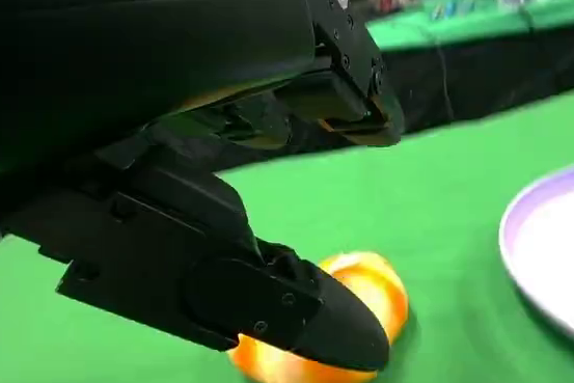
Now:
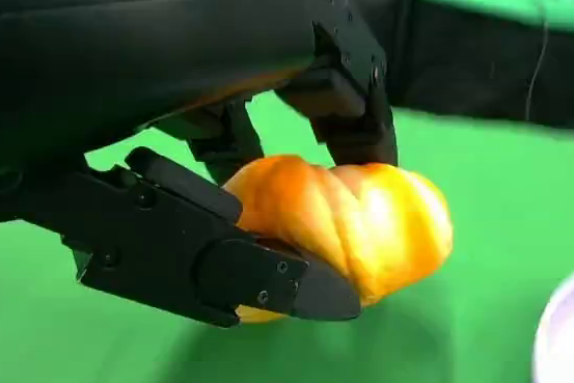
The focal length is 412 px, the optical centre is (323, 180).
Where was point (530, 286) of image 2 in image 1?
[493, 224]
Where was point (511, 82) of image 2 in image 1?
[429, 96]
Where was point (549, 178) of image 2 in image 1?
[481, 152]
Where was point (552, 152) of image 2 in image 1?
[477, 134]
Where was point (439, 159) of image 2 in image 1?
[397, 169]
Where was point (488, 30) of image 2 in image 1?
[395, 63]
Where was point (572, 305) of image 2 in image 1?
[518, 218]
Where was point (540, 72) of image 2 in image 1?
[448, 80]
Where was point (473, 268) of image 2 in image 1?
[450, 228]
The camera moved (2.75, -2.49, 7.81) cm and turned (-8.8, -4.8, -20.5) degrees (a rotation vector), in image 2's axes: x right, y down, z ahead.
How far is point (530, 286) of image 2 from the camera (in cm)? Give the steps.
In image 1: (493, 224)
Lens distortion: small
Without the rotation = (493, 224) rotated by (8.8, 4.8, 20.5) degrees = (515, 226)
Disparity in y = 226 − 286 = -60 px
Pixels from centre = 226 − 180 = 46 px
Depth = (focal length × move down − pixels from centre × move ahead) ÷ disparity = (412 × (-2.49) − 46 × 7.81) ÷ (-60) = (-1025.88 − 359.26) ÷ (-60) = -1385.14 ÷ (-60) = 23.1 cm
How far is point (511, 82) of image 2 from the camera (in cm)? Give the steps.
In image 1: (429, 96)
Lens distortion: small
Without the rotation = (429, 96) rotated by (8.8, 4.8, 20.5) degrees = (507, 78)
Disparity in x = 507 − 511 = -4 px, too small to triangulate
Depth by eye ≈ 69.5 cm
